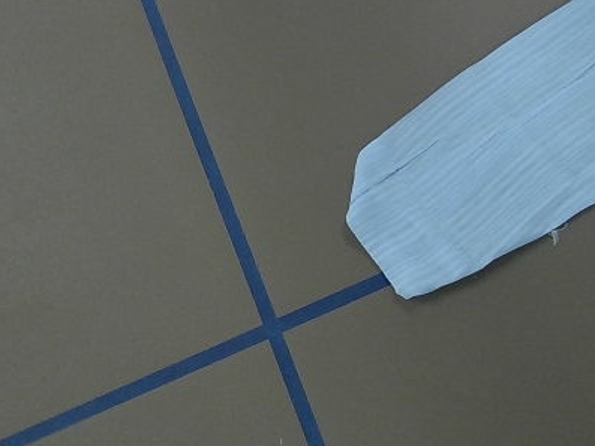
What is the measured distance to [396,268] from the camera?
45.0 centimetres

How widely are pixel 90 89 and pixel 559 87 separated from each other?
334 mm

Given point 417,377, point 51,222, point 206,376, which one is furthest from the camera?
point 51,222

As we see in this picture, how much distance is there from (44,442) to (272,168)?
233 millimetres

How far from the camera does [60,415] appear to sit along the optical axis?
483mm

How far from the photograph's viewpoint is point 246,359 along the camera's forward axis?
0.463 m

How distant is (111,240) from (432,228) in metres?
0.221

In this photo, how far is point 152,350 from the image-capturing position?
18.80 inches

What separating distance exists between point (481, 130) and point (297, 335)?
0.598 feet

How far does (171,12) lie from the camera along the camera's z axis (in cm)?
52.2

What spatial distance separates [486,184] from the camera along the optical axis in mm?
448

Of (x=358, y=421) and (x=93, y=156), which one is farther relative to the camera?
(x=93, y=156)

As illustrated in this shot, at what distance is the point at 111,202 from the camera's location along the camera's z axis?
0.503 metres

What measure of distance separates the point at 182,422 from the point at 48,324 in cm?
11.6

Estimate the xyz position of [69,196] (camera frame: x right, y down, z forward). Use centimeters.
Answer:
(-15.9, -1.9, 51.0)

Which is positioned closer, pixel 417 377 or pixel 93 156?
pixel 417 377

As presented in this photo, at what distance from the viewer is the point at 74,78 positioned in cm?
52.7

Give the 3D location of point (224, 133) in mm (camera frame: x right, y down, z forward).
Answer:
(-51, -63, 495)

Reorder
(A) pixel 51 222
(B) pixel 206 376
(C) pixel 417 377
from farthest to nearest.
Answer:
(A) pixel 51 222 → (B) pixel 206 376 → (C) pixel 417 377

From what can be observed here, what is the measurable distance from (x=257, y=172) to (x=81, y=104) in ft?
0.472

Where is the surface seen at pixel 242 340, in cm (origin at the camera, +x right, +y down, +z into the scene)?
(-3.6, 7.7, 46.6)

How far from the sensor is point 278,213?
0.477m
